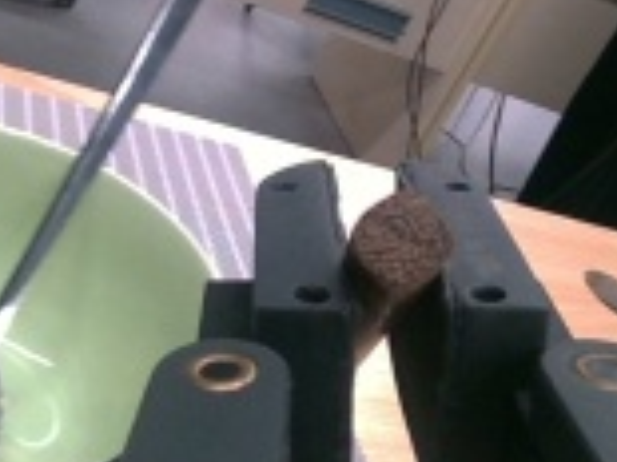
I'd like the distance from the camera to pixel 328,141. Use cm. 209.4 centimeters.
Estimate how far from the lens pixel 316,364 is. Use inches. 3.1 inches or so.
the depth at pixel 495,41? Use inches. The depth is 69.7 inches.
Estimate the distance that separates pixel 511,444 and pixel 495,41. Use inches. Roughly 69.9 inches.
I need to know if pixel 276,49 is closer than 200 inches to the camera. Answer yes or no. yes
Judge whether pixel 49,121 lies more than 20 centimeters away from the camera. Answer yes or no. yes
